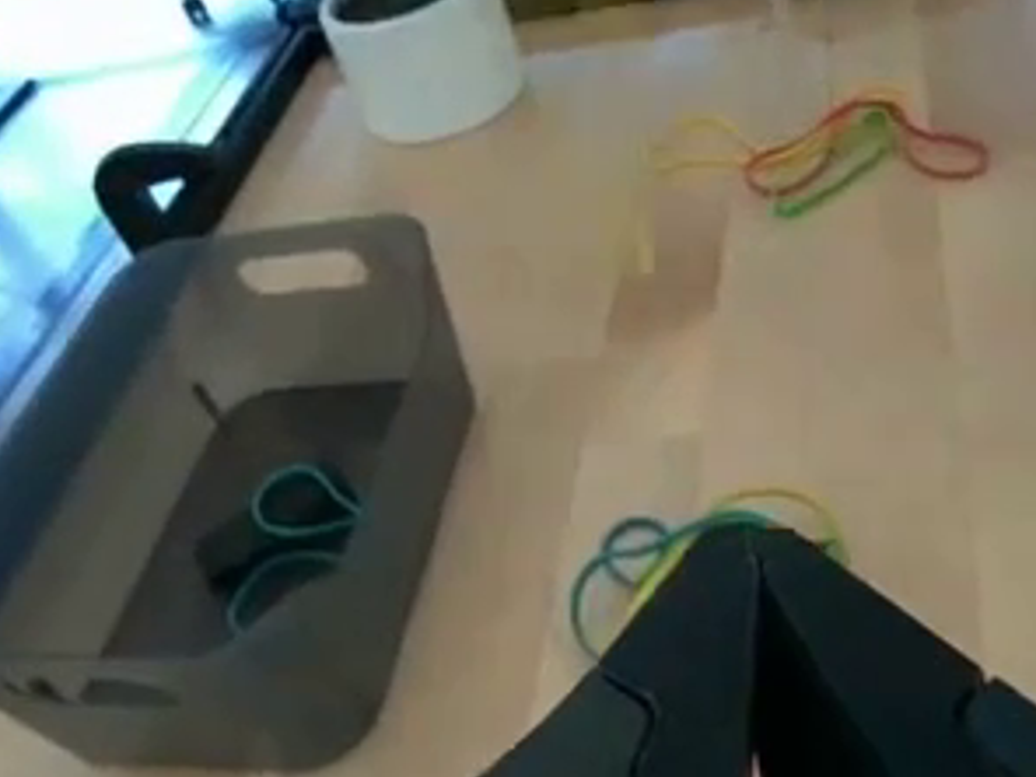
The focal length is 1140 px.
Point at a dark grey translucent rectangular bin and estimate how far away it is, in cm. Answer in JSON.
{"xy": [260, 358], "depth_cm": 49.8}
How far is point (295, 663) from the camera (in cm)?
32.9
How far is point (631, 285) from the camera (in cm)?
50.5
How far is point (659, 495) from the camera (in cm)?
41.5
